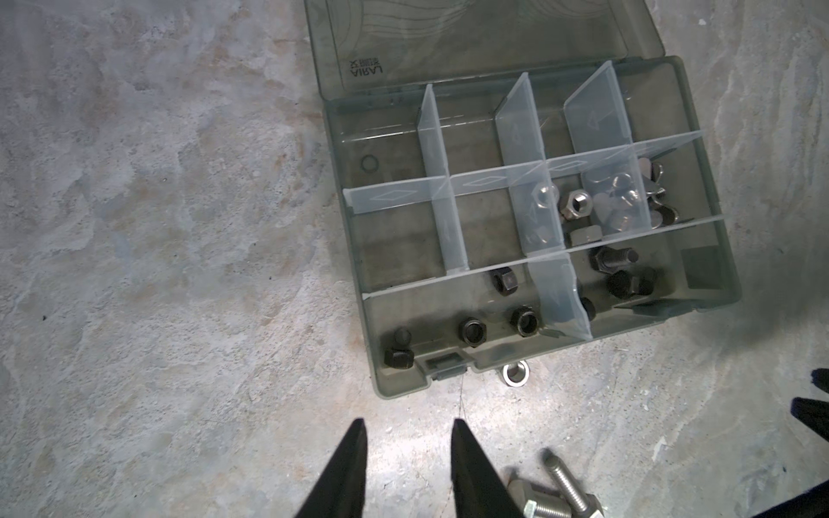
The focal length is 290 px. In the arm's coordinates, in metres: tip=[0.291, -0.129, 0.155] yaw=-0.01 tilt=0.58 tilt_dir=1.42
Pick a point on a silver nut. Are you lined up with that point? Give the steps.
Silver nut: pixel (574, 206)
Where the gripper would land: (389, 357)
Offset right in the image ≈ 0.170 m
Offset up in the image ≈ 0.120 m
Image right, in the arm's axes = (cos(yaw), sin(yaw)) = (cos(-0.01), sin(-0.01)) = (1.000, -0.010)
Image up, in the arm's axes = (-sin(yaw), cos(yaw)) = (0.010, 1.000)
Move = offset right · image right + offset up · image up = 0.170 · (1.000, -0.010) + 0.120 · (0.010, 1.000) = (0.171, 0.118) m
Target = tip + move = (0.291, -0.129) + (0.171, 0.118) = (0.462, -0.011) m
Distance to move = √(0.171² + 0.118²) = 0.208 m
Lined up (within 0.02 m)? 0.208 ≥ 0.02, so no
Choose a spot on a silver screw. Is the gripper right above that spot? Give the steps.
Silver screw: pixel (562, 477)
Where the gripper would land: (389, 357)
Offset right in the image ≈ 0.144 m
Offset up in the image ≈ -0.096 m
Image right, in the arm's axes = (cos(yaw), sin(yaw)) = (cos(-0.01), sin(-0.01)) = (1.000, -0.010)
Image up, in the arm's axes = (-sin(yaw), cos(yaw)) = (0.010, 1.000)
Move = offset right · image right + offset up · image up = 0.144 · (1.000, -0.010) + (-0.096) · (0.010, 1.000) = (0.143, -0.097) m
Target = tip + move = (0.291, -0.129) + (0.143, -0.097) = (0.434, -0.226) m
Distance to move = √(0.143² + (-0.097)²) = 0.173 m
Lined up (within 0.02 m)? 0.173 ≥ 0.02, so no
